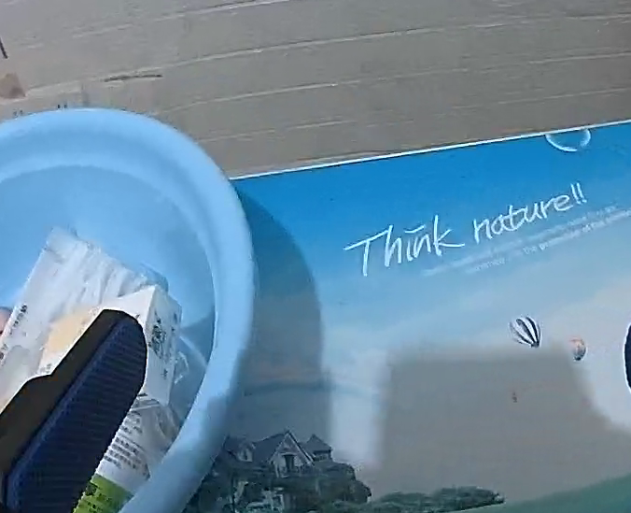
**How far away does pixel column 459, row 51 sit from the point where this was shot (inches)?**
30.9 in

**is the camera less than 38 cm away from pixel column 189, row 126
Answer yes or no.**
No

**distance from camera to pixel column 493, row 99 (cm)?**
86.1 cm

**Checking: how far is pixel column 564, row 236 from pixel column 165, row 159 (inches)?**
9.0 in

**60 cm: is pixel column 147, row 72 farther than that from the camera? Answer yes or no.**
Yes

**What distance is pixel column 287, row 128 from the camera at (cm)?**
89.2 cm

